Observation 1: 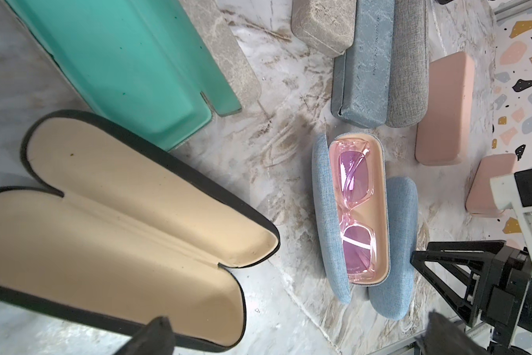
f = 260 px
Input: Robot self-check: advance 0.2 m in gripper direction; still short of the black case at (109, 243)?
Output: No.
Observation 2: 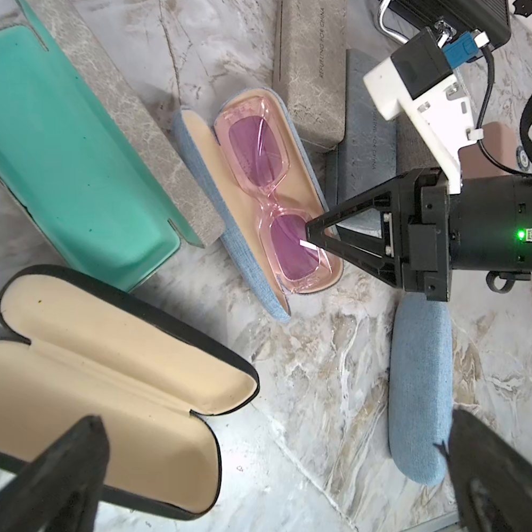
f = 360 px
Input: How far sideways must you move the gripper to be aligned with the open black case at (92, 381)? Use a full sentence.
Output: Seen from the wrist camera, the open black case at (92, 381) is offset from the fingertips by 0.114 m left.
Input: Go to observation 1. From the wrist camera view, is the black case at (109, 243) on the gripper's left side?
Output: Yes.
